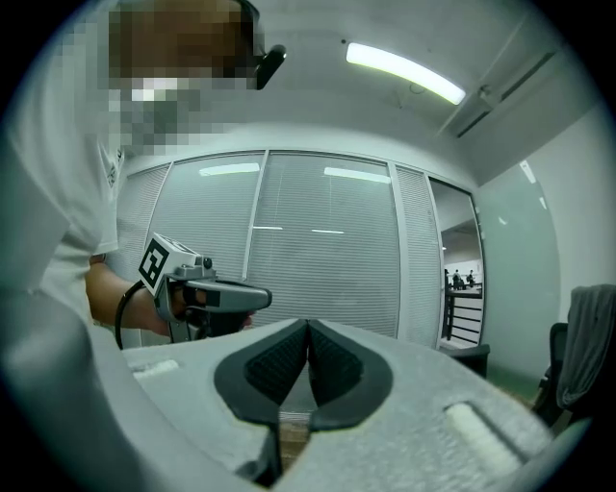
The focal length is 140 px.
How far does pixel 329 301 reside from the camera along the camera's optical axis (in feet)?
3.371

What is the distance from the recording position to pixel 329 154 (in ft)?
4.315

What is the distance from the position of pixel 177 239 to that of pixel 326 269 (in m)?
1.390

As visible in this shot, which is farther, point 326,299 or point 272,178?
point 272,178

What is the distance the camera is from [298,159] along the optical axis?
4.287 feet

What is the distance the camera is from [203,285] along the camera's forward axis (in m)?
0.140

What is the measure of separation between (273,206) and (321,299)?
2.775 feet

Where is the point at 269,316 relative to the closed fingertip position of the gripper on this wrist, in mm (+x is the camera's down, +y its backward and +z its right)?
(459, -883, -274)

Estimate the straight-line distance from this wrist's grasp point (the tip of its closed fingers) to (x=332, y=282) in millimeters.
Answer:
994

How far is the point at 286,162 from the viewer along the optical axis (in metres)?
1.293

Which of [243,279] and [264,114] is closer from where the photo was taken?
[243,279]

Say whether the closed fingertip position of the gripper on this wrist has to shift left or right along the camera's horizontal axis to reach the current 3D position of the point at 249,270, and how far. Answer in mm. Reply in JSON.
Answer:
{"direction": "left", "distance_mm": 441}

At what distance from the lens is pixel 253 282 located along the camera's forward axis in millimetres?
1040

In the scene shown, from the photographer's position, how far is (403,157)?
4.509ft

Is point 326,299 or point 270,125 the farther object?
point 270,125

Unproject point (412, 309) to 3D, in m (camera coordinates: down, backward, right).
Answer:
(0.529, -1.013, 0.877)

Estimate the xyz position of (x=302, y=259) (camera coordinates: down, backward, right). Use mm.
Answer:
(97, -1093, -42)

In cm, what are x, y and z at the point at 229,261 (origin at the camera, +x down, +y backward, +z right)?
(11.7, -106.9, -62.5)

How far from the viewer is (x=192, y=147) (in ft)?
4.412

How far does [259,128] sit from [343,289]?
1965mm

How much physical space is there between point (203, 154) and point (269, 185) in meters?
0.987

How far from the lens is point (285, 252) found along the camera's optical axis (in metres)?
1.102

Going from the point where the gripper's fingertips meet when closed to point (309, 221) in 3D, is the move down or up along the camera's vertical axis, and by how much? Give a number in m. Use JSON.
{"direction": "up", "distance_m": 0.262}

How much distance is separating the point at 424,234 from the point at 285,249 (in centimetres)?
130.3

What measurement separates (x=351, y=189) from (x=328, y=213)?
1.121 feet
